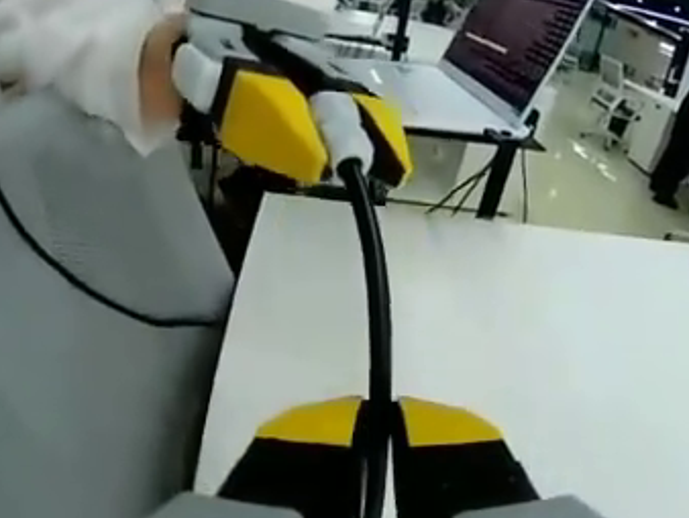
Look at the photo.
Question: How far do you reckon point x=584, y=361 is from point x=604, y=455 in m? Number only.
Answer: 0.121

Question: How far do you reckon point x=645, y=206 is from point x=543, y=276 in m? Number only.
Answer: 2.941

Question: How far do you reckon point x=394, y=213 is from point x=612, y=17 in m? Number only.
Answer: 5.760

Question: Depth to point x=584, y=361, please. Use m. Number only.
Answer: 0.403

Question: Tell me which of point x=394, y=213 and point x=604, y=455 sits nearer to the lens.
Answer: point x=604, y=455

